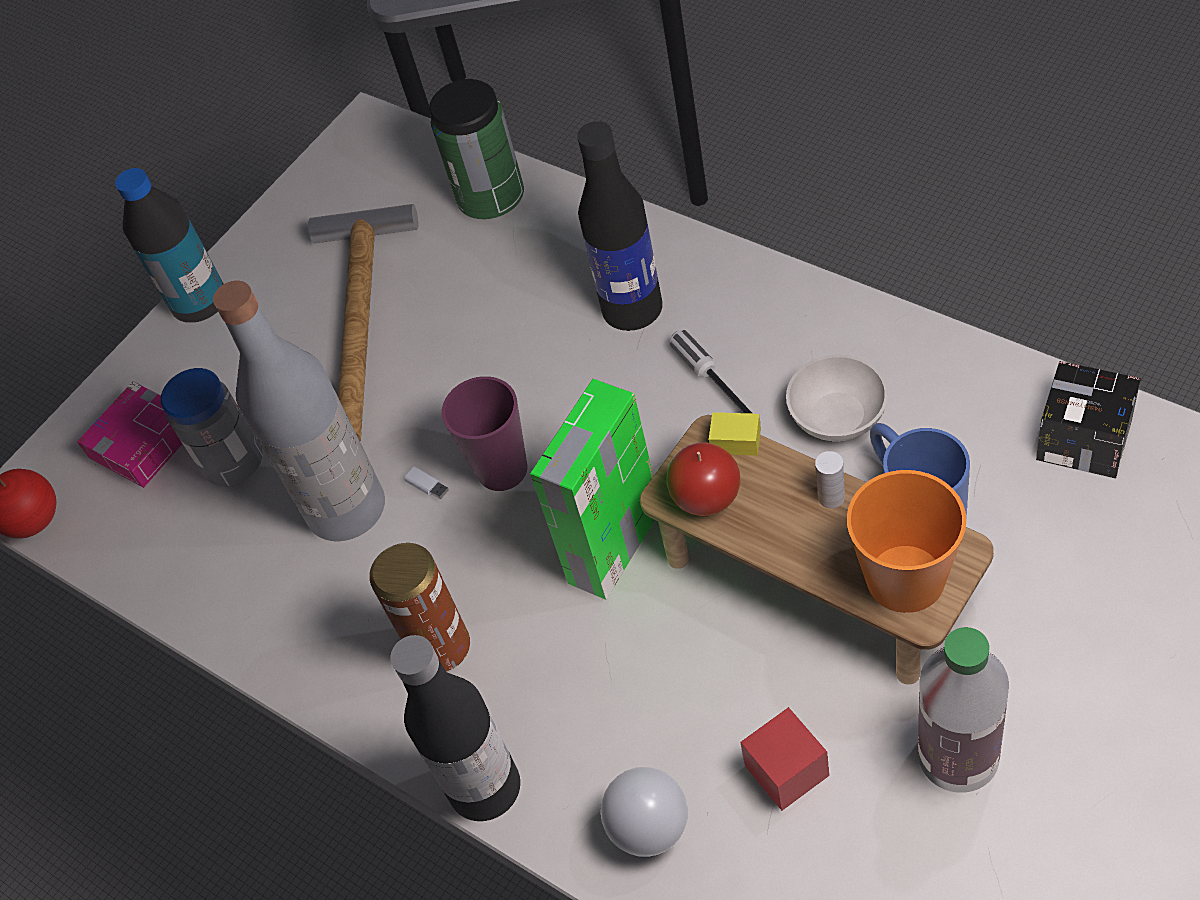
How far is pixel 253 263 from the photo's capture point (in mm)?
1640

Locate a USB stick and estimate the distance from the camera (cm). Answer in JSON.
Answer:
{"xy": [426, 482], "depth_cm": 143.5}

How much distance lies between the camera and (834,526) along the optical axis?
1.256 metres

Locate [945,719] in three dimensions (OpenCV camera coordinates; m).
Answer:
(0.243, 0.189, 1.105)

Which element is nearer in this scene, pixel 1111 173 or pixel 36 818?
pixel 36 818

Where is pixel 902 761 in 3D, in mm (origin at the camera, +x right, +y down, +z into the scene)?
(235, 242, 1223)

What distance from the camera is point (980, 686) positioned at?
1085 mm

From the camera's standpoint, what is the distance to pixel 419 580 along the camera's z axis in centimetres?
122.7

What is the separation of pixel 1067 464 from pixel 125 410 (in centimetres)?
87.5

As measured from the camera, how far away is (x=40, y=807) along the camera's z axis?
2048 millimetres

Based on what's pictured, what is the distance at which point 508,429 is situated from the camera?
1.352m

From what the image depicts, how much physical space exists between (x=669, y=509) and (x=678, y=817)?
25.3 centimetres

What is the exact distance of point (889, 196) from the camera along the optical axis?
2.418 m

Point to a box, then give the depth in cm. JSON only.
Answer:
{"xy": [132, 436], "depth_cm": 149.4}

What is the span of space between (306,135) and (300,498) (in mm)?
1474

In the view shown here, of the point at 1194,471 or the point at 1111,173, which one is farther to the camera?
the point at 1111,173

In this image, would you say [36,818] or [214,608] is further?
[36,818]

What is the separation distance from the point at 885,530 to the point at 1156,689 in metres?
0.247

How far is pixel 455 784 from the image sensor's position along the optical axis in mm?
1189
